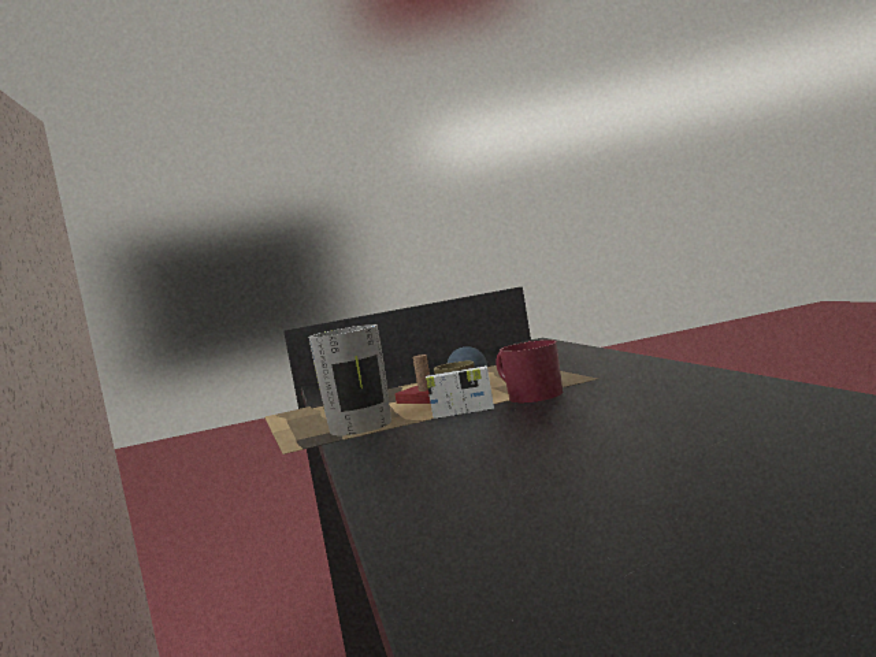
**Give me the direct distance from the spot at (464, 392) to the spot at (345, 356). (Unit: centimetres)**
15.2

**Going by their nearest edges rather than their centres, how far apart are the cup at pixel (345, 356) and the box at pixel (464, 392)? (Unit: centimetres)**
5.3

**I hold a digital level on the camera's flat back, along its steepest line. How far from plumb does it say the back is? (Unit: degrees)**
5

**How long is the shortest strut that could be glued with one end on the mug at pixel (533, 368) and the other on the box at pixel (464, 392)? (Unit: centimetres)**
2.6

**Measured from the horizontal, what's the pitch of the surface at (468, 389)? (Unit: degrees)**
90

